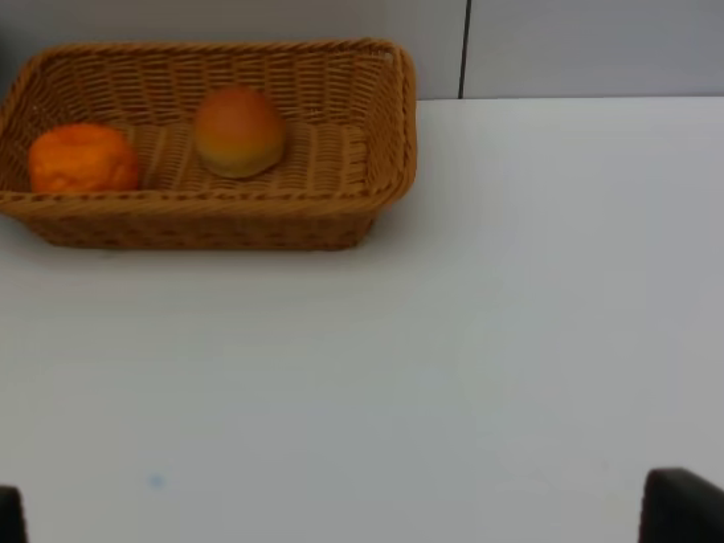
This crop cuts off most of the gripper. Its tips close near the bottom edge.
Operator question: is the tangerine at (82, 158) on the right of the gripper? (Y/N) N
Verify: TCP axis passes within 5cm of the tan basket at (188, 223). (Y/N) N
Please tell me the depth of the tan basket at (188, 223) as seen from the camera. 51.1cm
